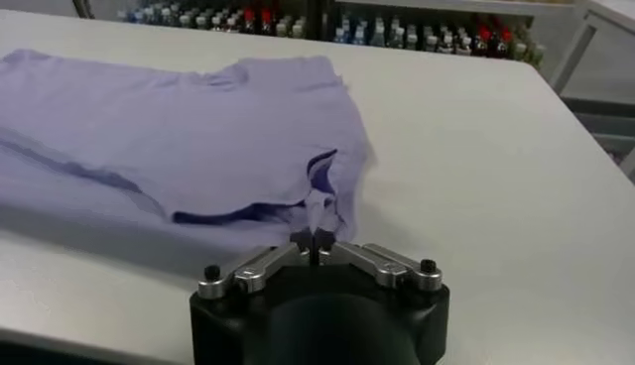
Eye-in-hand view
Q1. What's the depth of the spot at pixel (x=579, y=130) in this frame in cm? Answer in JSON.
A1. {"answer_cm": 42.6}

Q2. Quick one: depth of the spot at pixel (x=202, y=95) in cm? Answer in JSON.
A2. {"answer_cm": 43.4}

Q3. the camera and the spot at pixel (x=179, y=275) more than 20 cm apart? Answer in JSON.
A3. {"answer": true}

